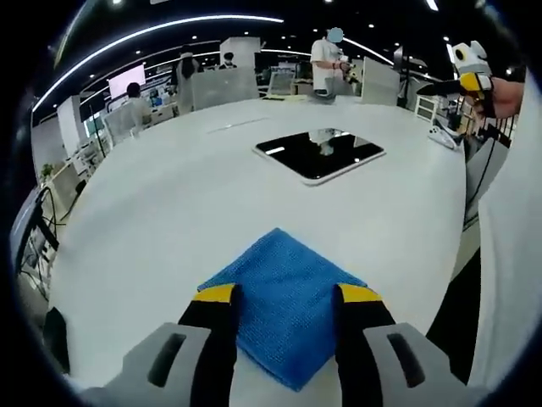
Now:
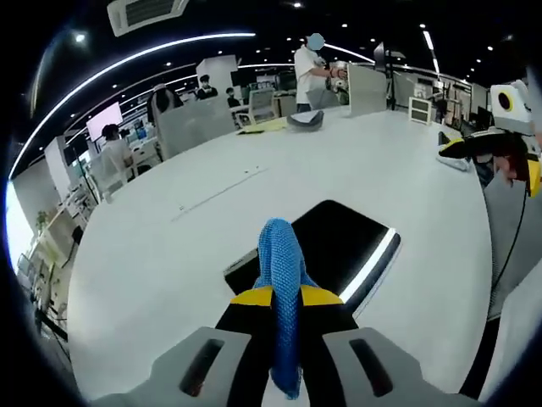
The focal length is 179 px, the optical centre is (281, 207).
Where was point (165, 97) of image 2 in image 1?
[191, 64]
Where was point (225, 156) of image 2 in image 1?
[252, 108]
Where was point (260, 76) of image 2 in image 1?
[281, 62]
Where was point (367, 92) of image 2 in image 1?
[379, 86]
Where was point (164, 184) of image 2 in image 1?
[196, 121]
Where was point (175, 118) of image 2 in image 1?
[207, 79]
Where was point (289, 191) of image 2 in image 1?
[305, 124]
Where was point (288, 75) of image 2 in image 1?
[308, 65]
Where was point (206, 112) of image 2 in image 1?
[234, 79]
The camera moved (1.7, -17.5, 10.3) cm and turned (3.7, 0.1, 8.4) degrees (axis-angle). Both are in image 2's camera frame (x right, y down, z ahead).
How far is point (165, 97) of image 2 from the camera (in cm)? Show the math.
In image 1: (191, 64)
Lens distortion: too large to triangulate
Estimated depth ≈ 148.0 cm
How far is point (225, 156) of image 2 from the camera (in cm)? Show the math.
In image 1: (252, 108)
Lens distortion: too large to triangulate
Estimated depth ≈ 61.7 cm
